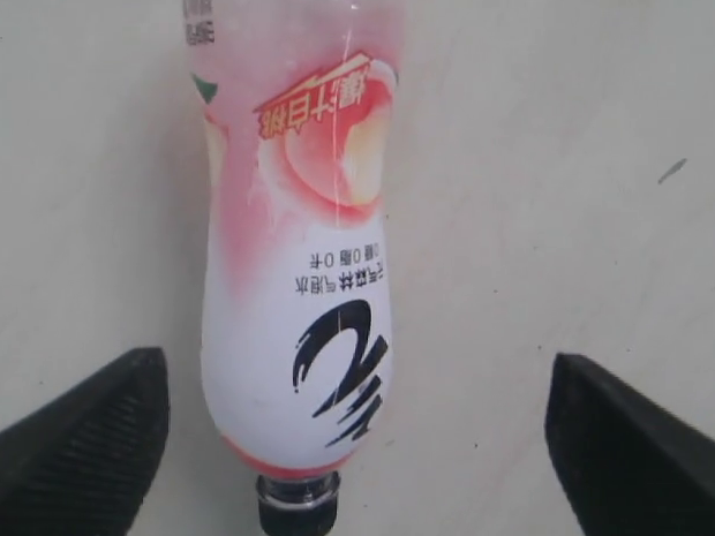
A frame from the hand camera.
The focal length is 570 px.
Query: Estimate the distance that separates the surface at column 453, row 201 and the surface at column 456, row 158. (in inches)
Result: 0.7 inches
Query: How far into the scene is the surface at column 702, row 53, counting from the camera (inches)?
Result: 8.4 inches
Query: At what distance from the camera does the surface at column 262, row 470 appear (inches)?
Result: 7.5 inches
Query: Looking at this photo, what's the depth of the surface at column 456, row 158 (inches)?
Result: 8.7 inches
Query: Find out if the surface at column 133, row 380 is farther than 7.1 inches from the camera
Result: no
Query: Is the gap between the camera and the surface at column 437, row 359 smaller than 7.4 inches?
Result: no
